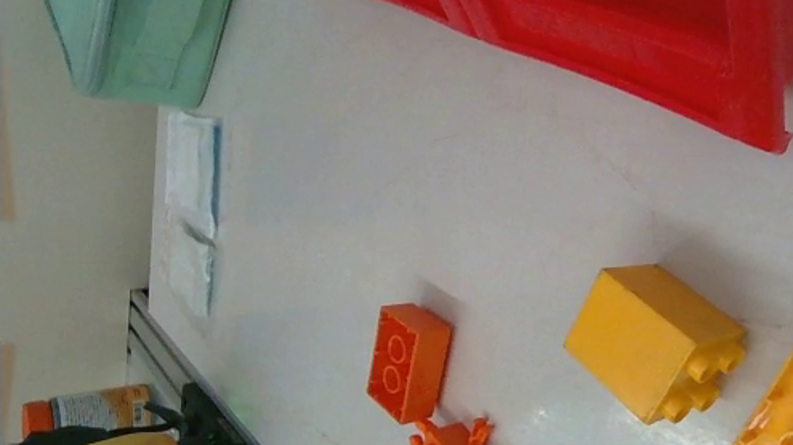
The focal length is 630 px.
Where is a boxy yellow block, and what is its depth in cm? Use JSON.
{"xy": [657, 344], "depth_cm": 18.4}
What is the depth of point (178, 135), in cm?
56.9
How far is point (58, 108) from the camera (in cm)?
62.5
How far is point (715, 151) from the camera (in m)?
0.202
